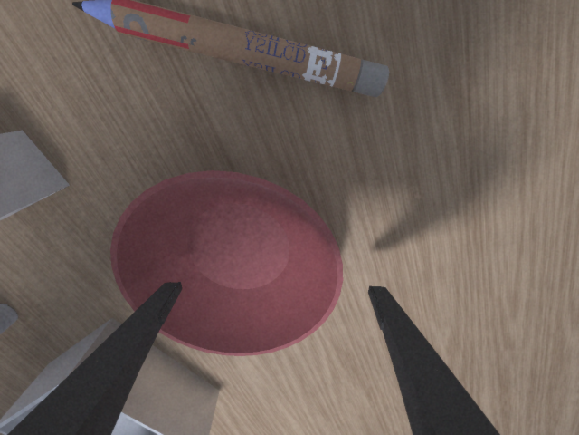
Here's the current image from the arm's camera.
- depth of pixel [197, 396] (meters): 0.222
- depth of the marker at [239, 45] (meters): 0.110
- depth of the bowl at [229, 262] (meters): 0.172
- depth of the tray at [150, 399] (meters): 0.191
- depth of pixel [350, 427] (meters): 0.269
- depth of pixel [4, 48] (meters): 0.123
